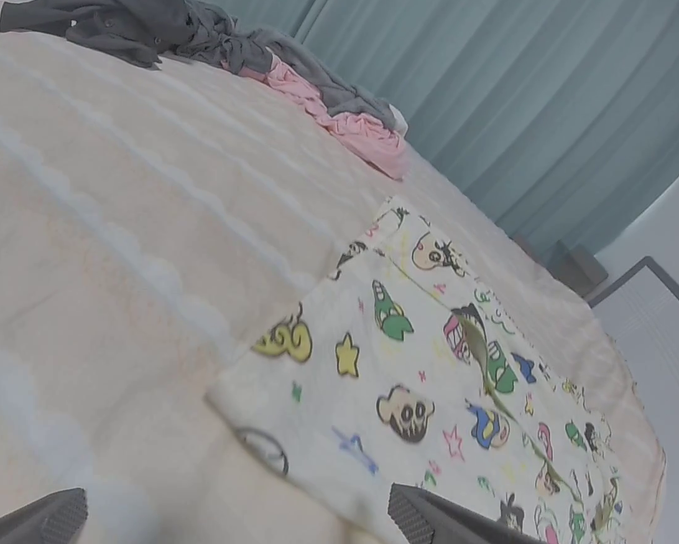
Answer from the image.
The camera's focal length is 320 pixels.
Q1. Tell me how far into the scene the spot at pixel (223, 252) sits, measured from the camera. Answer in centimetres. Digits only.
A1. 16.9

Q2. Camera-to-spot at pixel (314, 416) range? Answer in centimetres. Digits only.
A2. 12.8

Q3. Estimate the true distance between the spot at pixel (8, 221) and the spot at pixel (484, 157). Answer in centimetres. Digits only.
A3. 168.8

